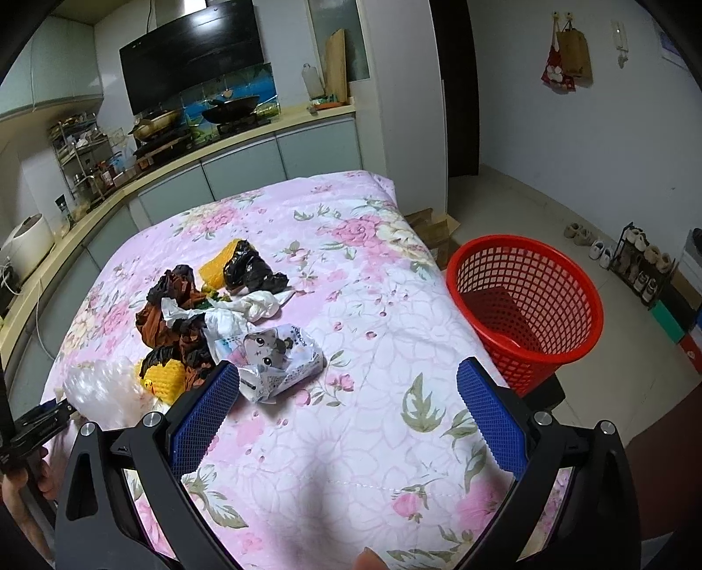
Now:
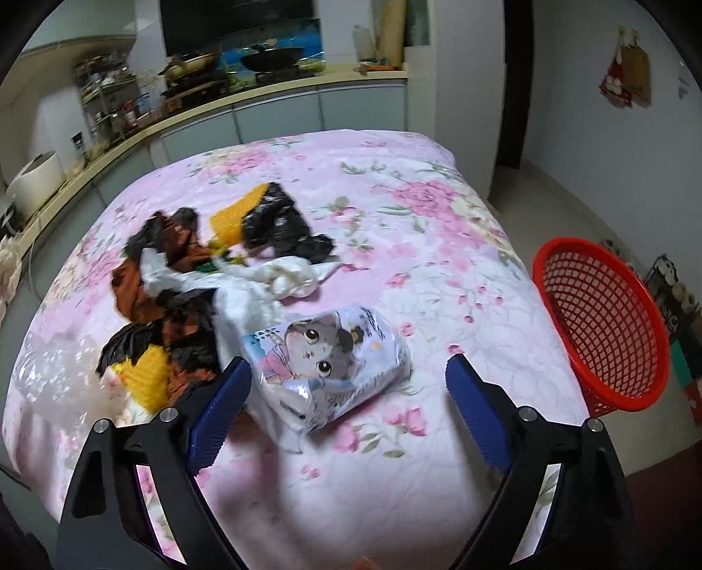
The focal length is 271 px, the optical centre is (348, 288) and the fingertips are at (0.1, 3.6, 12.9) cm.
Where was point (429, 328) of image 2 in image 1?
[353, 323]
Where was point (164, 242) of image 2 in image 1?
[174, 290]
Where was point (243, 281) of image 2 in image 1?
[227, 311]
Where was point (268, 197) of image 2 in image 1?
[238, 252]
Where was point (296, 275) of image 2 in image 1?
[262, 303]
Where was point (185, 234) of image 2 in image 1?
[185, 284]
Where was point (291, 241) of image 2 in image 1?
[258, 280]
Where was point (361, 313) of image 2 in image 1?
[292, 330]
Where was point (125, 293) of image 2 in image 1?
[149, 328]
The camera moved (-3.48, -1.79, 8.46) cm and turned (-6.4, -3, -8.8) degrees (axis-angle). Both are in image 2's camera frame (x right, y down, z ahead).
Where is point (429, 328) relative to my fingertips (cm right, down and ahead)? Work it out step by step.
Match in image 1: (353, 323)
Lens distortion: small
Without the rotation = (353, 323) rotated by (6.4, 3, 8.8) degrees = (364, 294)
Disparity in x = 364 - 429 = -65 px
Pixels from centre = 364 - 348 = 16 px
Depth = (focal length * move right - pixels from centre * move ahead) / disparity = (271 * (-3.48) - 16 * 8.46) / (-65) = (-943.08 - 135.36) / (-65) = -1078.44 / (-65) = 16.6 cm
Right of the camera: about 5.2 cm
Down from the camera: about 2.6 cm
From the fingertips = (right, down, depth) - fingertips = (5.2, 2.6, 16.6) - (0.1, 3.6, 12.9) = (5.1, -1.0, 3.7) cm
Between the fingers? no
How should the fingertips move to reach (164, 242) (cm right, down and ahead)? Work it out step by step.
Match in image 1: (174, 290)
Lens distortion: too large to triangulate
Depth: about 13.7 cm
Right of the camera: about -11.4 cm
Down from the camera: about -2.8 cm
From the fingertips = (right, down, depth) - fingertips = (-11.4, -2.8, 13.7) - (0.1, 3.6, 12.9) = (-11.5, -6.4, 0.8) cm
Between the fingers? no
